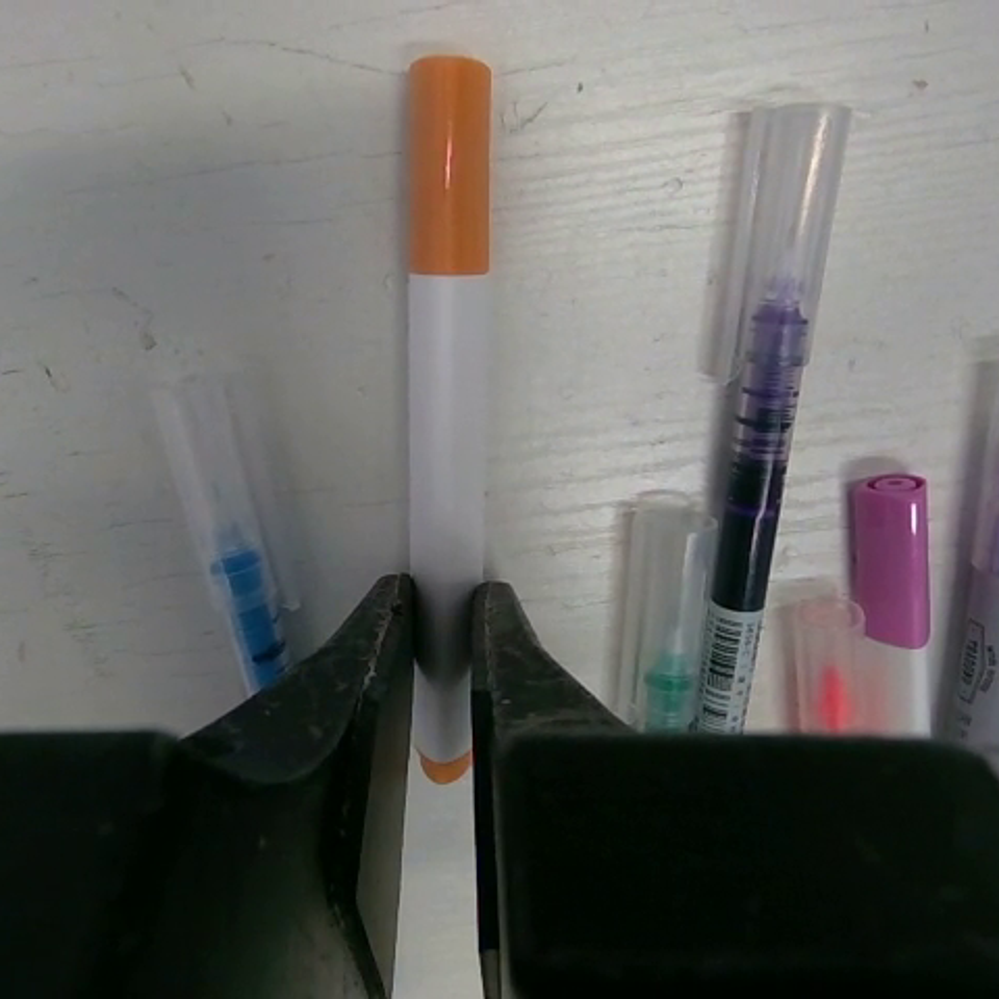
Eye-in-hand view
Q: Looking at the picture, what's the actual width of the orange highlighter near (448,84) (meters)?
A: About 0.013 meters, judging by the image.
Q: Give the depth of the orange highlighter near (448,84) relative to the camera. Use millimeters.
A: The camera is 117 millimeters from the orange highlighter near (448,84).
